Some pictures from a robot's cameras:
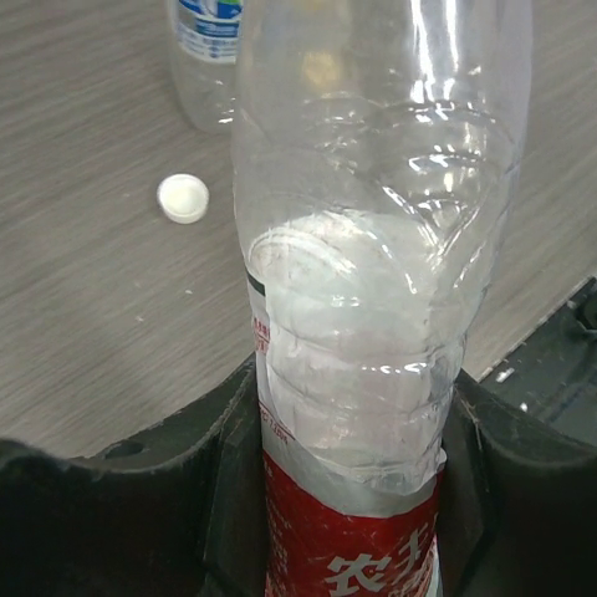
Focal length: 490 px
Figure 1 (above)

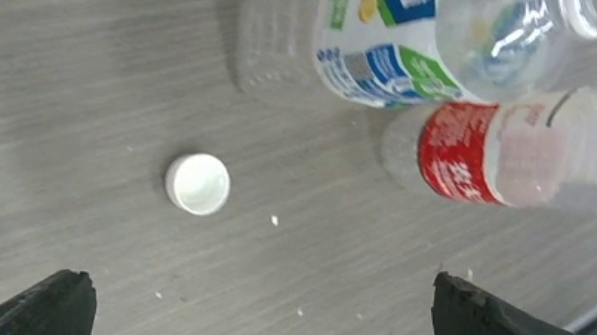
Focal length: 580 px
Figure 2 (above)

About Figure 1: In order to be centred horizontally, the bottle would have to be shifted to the right.
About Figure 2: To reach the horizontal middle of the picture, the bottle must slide left.
